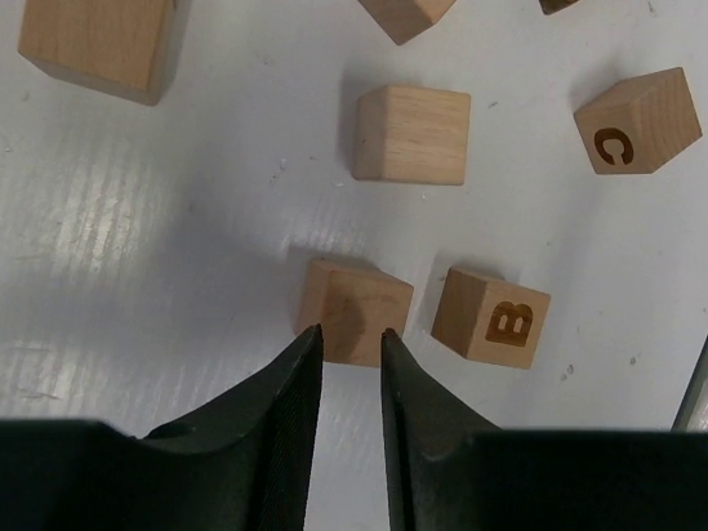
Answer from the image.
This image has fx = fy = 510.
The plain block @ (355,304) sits 16 centimetres from the camera.
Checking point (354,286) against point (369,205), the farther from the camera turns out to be point (369,205).
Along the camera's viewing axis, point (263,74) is 17 centimetres out.
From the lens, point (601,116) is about 20 centimetres away.
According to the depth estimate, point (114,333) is 17 centimetres from the camera.
